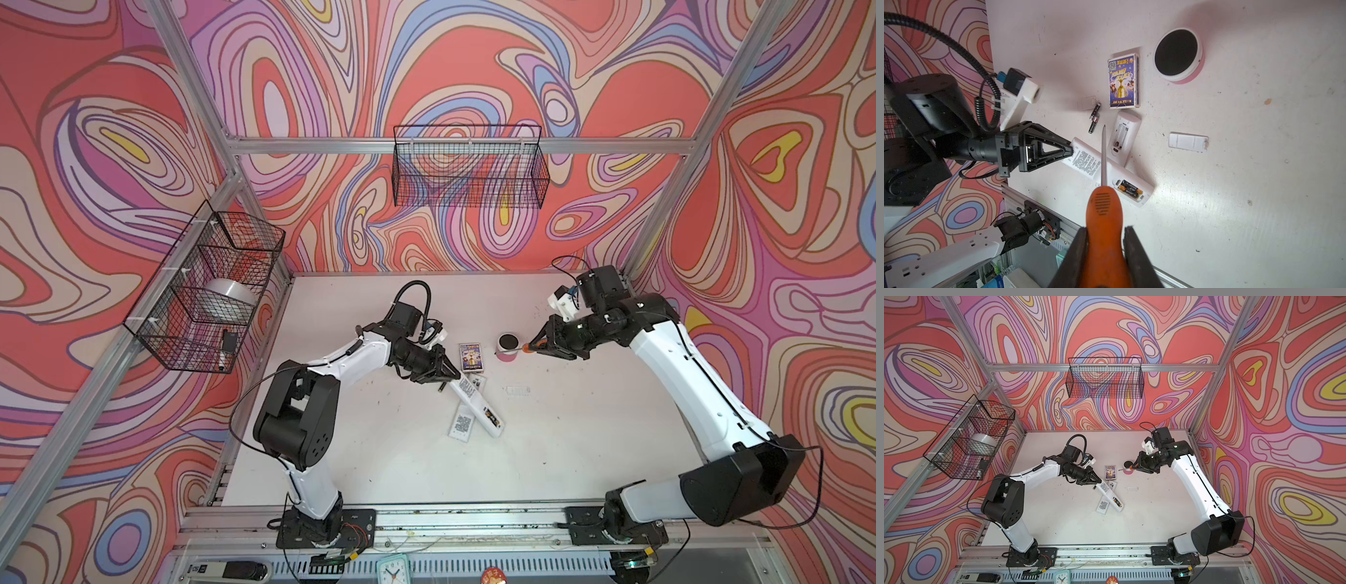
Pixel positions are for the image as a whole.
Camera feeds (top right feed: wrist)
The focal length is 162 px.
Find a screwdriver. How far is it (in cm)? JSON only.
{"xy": [1103, 207], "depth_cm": 9.5}
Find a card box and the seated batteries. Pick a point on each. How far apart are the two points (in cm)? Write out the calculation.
Card box: at (1124, 81), depth ≈ 30.3 cm
Seated batteries: at (1130, 191), depth ≈ 29.8 cm
Gap in the image plane ≈ 19.3 cm
Depth gap = 30.3 - 29.8 = 0.5 cm
Straight-line distance = sqrt(gap in the image plane^2 + depth gap^2) = sqrt(19.3^2 + 0.5^2) = 19.3 cm
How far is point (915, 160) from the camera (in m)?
0.21
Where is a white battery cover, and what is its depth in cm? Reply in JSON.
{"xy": [1187, 142], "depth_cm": 27.3}
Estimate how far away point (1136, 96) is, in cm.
29.9
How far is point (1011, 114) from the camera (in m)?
0.24
